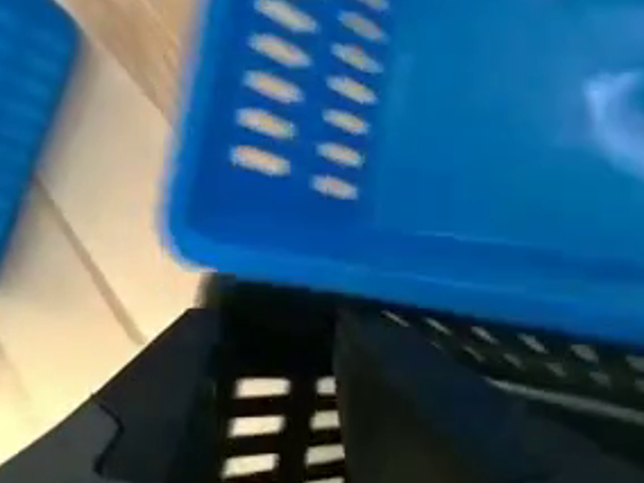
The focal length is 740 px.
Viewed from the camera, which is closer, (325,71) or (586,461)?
(586,461)

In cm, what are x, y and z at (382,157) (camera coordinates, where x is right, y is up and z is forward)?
(1.4, 2.0, 18.0)

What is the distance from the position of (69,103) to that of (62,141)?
0.52 inches

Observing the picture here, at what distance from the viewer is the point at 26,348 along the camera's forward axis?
227mm

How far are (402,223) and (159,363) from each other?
0.101 metres

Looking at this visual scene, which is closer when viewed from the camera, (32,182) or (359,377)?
(359,377)

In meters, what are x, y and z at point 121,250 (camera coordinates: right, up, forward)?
(-0.060, -0.003, 0.214)

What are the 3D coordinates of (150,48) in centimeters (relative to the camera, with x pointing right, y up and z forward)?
(-5.3, 5.9, 21.9)

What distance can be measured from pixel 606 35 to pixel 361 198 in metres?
0.062

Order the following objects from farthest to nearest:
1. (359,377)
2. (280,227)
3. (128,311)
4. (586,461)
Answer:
(128,311) > (280,227) > (359,377) > (586,461)

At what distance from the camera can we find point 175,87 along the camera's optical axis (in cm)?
21.3

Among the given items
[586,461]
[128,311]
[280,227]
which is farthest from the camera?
[128,311]

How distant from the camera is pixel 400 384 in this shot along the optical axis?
0.267ft

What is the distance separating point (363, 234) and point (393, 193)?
0.014m

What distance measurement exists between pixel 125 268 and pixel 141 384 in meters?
0.141

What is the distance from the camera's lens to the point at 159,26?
219mm

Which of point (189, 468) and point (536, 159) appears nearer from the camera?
point (189, 468)

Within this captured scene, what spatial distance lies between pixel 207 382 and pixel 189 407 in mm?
11

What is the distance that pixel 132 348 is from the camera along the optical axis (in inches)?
8.17

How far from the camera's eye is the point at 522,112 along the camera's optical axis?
0.545 feet

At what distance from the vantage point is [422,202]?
6.87 inches

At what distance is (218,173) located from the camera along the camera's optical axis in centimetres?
13.9

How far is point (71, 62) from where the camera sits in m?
0.234
